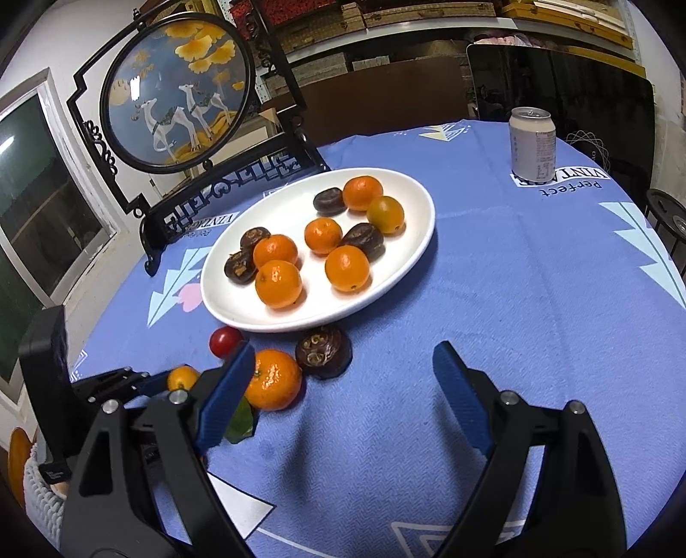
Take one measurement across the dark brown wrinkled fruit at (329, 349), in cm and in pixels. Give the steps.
True span ≈ 3.9 cm
Edges: (299, 365), (349, 340)
Apparent span = √((349 − 299)² + (365 − 340)²) = 56 px
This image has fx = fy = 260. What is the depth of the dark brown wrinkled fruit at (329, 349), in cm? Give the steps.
Distance from the camera = focal length × true span ÷ apparent span = 260 × 3.9 ÷ 56 = 18.1 cm
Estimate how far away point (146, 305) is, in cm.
33.1
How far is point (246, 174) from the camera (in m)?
0.436
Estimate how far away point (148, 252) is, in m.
0.407
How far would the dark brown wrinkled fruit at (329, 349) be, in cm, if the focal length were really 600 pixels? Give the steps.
Distance from the camera = focal length × true span ÷ apparent span = 600 × 3.9 ÷ 56 = 41.8 cm
